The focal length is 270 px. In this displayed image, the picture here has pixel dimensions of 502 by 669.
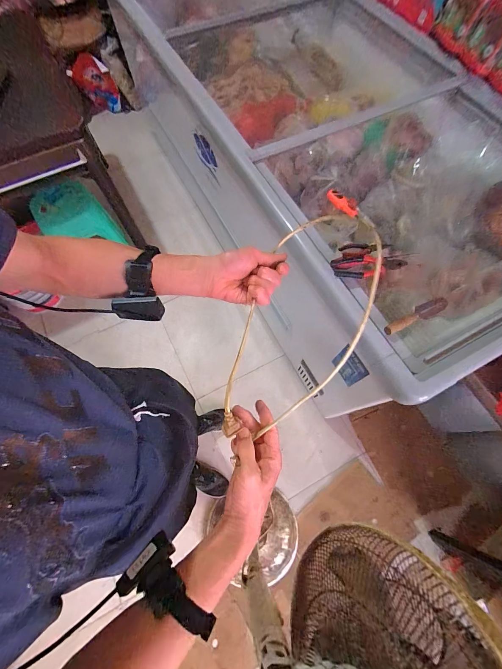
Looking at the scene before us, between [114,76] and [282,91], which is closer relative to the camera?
[282,91]

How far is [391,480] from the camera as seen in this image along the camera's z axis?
1173 millimetres

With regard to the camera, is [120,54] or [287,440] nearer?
[287,440]

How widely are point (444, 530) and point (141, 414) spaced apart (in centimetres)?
125.5

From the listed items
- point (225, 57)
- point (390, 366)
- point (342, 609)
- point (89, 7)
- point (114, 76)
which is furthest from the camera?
point (114, 76)

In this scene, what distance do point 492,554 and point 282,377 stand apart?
95.7cm

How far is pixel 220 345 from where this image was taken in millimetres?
1475

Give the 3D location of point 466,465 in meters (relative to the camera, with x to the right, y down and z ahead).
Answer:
(0.870, 0.530, 1.102)

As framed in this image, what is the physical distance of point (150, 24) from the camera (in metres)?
1.205

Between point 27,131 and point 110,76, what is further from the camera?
point 110,76

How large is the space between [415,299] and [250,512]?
0.792m

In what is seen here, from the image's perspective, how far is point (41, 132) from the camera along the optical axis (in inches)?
40.04

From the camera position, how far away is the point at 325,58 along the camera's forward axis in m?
1.206

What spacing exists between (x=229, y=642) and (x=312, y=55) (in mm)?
2440

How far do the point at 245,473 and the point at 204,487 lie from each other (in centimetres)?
94.5

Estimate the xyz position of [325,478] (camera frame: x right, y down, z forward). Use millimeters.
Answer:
(324, 631, 1193)

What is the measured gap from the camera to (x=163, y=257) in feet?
1.356

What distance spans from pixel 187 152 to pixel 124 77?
0.971 meters

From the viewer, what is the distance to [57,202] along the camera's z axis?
1.210 metres

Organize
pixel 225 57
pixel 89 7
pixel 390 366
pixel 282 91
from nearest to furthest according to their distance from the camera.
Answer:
pixel 390 366 < pixel 282 91 < pixel 225 57 < pixel 89 7

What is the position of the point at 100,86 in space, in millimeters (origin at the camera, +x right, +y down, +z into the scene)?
(-1072, -1773, 1951)

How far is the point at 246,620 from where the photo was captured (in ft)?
3.396

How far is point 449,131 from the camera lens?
1025 mm
